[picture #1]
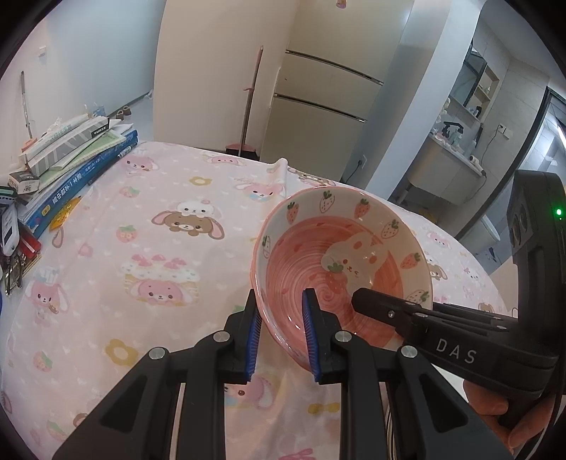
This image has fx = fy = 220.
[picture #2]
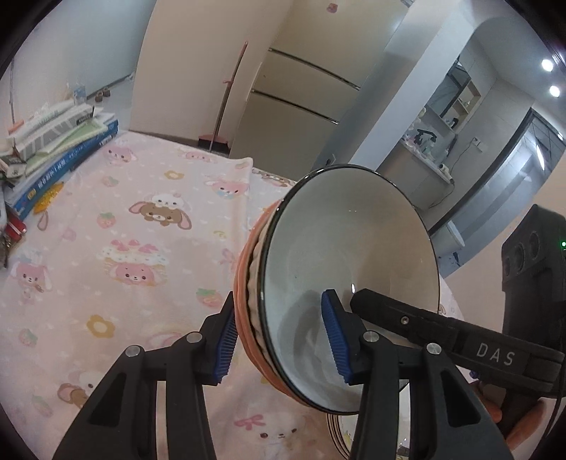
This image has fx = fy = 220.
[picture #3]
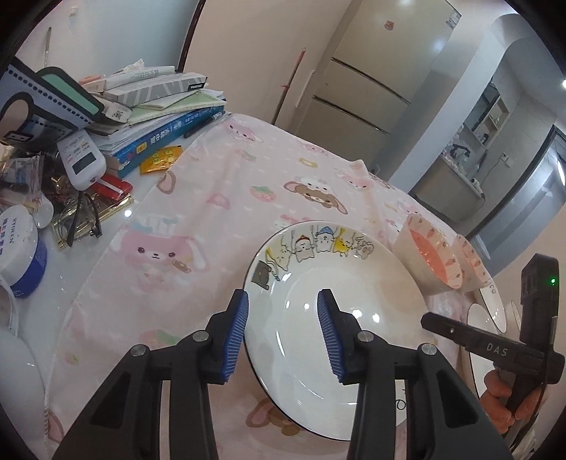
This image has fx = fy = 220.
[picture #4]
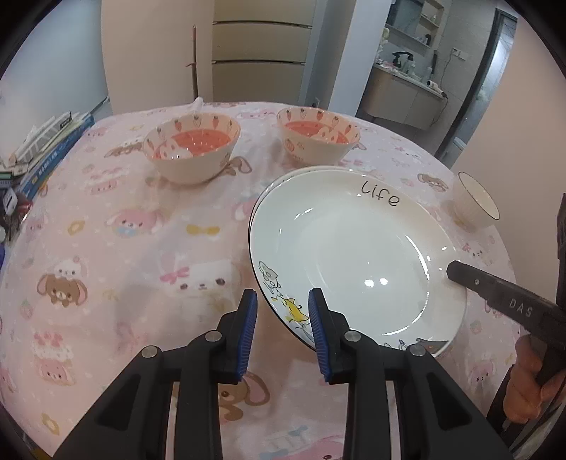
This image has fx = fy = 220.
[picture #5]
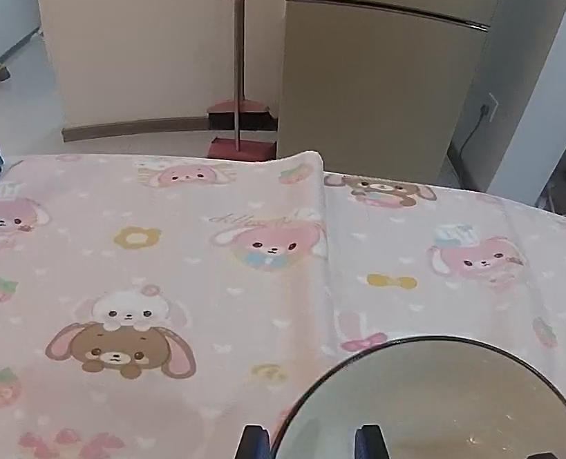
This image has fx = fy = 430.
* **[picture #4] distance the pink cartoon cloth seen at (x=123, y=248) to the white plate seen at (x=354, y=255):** 9.3 inches
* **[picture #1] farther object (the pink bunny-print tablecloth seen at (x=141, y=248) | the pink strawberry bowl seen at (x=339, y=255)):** the pink bunny-print tablecloth
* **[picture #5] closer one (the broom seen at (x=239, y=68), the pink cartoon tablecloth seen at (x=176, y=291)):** the pink cartoon tablecloth
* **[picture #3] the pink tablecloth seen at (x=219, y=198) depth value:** 8.8 inches
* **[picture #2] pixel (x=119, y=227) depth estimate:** 8.9 inches
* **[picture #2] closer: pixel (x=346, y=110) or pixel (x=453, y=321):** pixel (x=453, y=321)
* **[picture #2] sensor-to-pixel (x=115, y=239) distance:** 8.5 inches
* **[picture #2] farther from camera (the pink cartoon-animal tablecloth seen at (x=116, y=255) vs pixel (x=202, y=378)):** the pink cartoon-animal tablecloth seen at (x=116, y=255)
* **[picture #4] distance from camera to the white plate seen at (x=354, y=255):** 7.7 inches
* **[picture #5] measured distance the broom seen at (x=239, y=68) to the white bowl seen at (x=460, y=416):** 51.6 inches
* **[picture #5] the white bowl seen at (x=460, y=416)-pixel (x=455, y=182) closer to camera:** the white bowl seen at (x=460, y=416)
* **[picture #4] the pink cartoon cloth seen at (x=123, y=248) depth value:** 7.3 inches
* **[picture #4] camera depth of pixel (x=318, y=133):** 12.9 inches
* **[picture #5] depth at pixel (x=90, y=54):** 56.4 inches
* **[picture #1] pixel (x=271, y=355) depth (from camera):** 7.0 inches
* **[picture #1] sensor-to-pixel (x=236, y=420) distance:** 5.1 inches
